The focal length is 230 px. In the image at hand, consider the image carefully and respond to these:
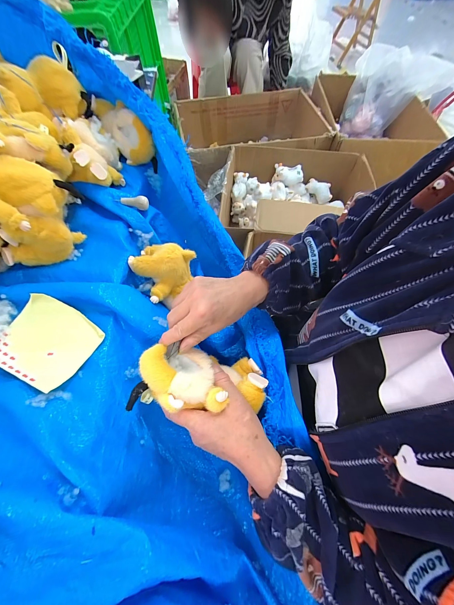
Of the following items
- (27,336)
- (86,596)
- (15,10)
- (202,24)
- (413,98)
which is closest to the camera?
(86,596)

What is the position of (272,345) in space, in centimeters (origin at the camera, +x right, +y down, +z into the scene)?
(6.7, 6.5, 34.1)

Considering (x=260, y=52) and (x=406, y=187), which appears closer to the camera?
(x=406, y=187)

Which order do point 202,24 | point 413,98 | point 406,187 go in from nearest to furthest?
point 406,187 → point 202,24 → point 413,98

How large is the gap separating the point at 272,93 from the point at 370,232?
140.8cm

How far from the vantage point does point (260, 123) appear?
54.46 inches

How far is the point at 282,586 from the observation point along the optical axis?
0.845ft

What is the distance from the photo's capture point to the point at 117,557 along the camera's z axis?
18.5 cm

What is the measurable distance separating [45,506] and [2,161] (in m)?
0.385

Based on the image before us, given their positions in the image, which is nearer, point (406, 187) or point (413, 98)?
point (406, 187)

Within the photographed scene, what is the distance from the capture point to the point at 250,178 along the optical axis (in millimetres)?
1075

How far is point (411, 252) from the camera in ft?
0.659

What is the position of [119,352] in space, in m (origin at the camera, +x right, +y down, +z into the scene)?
(-0.145, 0.069, 0.320)

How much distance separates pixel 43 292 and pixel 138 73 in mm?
551

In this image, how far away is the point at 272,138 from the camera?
4.731ft

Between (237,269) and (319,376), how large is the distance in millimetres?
287

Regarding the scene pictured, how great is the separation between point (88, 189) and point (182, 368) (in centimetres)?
36.1

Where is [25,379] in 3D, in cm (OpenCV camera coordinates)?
(-23.0, 9.0, 27.1)

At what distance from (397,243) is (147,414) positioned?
34.5 centimetres

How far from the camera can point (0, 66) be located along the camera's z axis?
367 millimetres

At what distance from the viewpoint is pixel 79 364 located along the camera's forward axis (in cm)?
29.1

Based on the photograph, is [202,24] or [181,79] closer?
[202,24]

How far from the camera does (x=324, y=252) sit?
0.348 m
